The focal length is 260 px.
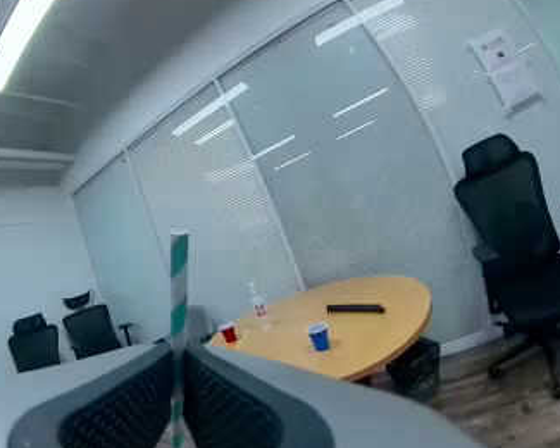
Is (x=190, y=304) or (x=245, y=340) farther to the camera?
(x=190, y=304)

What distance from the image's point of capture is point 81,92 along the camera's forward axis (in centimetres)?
216.9

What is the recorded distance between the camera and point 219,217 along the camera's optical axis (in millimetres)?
1953

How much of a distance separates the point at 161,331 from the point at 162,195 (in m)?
1.335

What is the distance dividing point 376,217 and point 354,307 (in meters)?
0.760

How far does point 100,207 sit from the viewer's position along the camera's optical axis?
7.482 feet

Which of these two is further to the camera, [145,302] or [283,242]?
[145,302]

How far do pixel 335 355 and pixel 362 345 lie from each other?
0.091 metres

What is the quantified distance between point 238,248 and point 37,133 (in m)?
2.863

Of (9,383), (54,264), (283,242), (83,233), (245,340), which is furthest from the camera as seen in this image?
(83,233)

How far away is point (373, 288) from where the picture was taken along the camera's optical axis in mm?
1302

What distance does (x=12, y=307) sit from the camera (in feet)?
5.091

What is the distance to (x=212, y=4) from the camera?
1738mm

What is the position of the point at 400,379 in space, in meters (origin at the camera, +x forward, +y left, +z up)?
(1.294, -0.672, -0.790)

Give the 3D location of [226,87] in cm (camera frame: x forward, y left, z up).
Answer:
(181.2, 35.2, 104.4)

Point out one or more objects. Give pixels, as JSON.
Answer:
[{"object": "green-and-white striped straw", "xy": [176, 273]}]

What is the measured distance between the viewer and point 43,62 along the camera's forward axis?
1670 millimetres

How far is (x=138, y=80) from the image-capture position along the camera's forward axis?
6.517 feet
